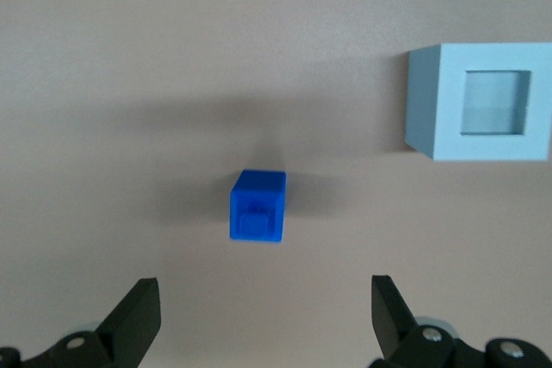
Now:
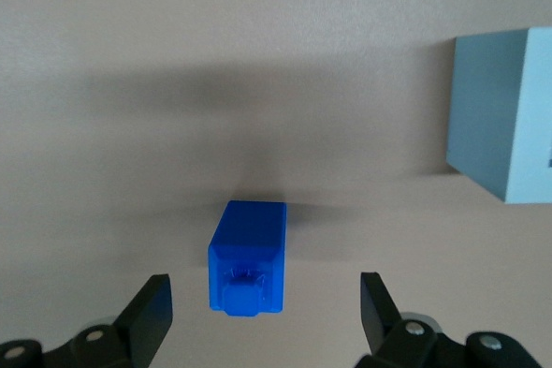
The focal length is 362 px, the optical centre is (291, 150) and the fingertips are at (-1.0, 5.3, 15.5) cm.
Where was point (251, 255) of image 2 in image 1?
[260, 196]
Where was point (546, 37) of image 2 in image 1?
[452, 51]
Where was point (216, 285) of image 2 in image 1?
[235, 218]
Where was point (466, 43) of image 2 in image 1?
[415, 54]
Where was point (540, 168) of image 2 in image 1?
[454, 137]
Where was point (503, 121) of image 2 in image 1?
[431, 106]
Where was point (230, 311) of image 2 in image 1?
[246, 233]
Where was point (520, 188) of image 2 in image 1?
[442, 150]
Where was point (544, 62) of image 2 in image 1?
[452, 66]
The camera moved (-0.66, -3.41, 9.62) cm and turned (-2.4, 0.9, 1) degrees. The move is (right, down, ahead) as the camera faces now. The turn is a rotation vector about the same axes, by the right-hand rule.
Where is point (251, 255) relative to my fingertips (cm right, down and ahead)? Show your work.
Same point in image 1: (260, 196)
Lens distortion: small
Without the rotation = (260, 196) rotated by (2.4, -0.9, -1) degrees = (255, 181)
Shift in y = 181 - 255 = -74 px
Pixels from centre = 181 - 150 = 31 px
Depth = (focal length * move down - pixels from centre * move ahead) / shift = (362 * (-3.41) - 31 * 9.62) / (-74) = (-1234.42 - 298.22) / (-74) = -1532.64 / (-74) = 20.7 cm
Right of the camera = (x - centre x) * depth / focal length = (251 - 291) * 20.7 / 362 = -2.3 cm
Down from the camera = (y - centre y) * depth / focal length = (255 - 150) * 20.7 / 362 = 6.0 cm
From the fingertips = (right, down, depth) - fingertips = (-2.3, 6.0, 20.7) - (-1.0, 5.3, 15.5) = (-1.3, 0.7, 5.2) cm
Between the fingers? no
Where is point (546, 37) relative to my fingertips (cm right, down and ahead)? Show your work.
Same point in image 1: (452, 51)
Lens distortion: small
Without the rotation = (452, 51) rotated by (2.4, -0.9, -1) degrees = (445, 32)
Shift in x = 445 - 546 = -101 px
Pixels from centre = 445 - 291 = 154 px
Depth = (focal length * move right - pixels from centre * move ahead) / shift = (362 * (-0.66) - 154 * 9.62) / (-101) = (-238.92 - 1481.48) / (-101) = -1720.4 / (-101) = 17.0 cm
Right of the camera: about 12.2 cm
Down from the camera: about -5.4 cm
From the fingertips = (right, down, depth) - fingertips = (12.2, -5.4, 17.0) - (-1.0, 5.3, 15.5) = (13.2, -10.7, 1.5) cm
Between the fingers? no
